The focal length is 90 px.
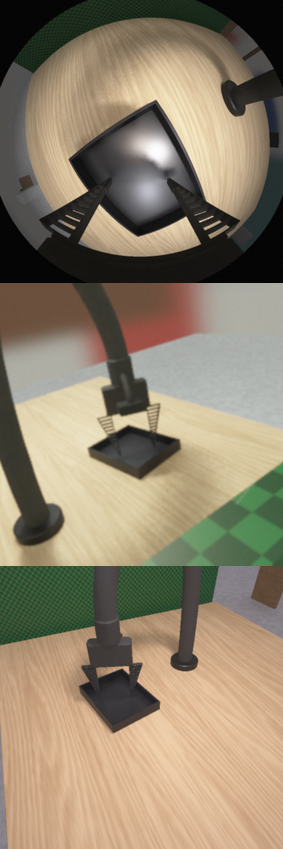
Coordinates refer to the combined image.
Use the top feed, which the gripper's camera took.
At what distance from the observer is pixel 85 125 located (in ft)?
0.429

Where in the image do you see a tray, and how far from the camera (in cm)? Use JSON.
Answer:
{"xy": [139, 170], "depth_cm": 13.3}

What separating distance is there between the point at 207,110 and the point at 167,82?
8.7cm

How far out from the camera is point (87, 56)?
12.3cm

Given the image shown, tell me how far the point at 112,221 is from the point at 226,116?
0.325 meters

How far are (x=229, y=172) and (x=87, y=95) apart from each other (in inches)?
13.18

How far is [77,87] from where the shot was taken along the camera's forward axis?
127 millimetres

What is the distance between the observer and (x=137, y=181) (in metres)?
0.133

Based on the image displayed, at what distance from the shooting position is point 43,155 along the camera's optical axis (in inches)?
5.11

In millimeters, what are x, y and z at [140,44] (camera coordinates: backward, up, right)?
(-125, 208, -2)

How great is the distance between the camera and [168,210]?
138mm

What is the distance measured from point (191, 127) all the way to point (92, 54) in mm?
253

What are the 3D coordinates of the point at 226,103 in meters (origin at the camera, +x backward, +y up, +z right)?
(-0.132, 0.082, 0.182)

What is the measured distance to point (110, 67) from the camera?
127 mm

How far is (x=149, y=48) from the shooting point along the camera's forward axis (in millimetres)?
127
